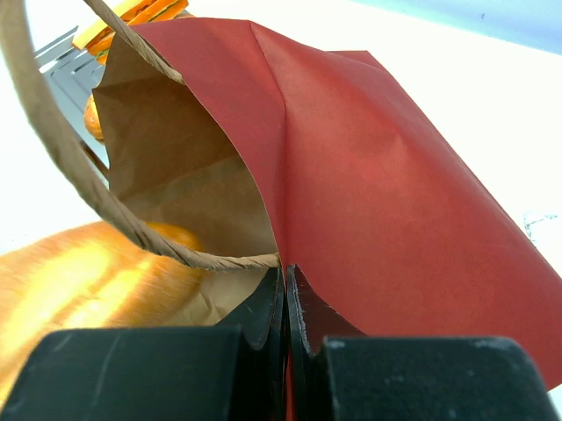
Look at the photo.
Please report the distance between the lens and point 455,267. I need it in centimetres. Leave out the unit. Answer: 17.0
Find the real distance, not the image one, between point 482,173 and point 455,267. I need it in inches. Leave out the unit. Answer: 11.1
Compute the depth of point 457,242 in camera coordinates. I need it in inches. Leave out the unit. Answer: 6.9
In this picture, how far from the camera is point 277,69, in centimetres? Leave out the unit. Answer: 19.2
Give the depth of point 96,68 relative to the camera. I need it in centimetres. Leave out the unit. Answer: 48.9
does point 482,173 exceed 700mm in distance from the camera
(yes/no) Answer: No.
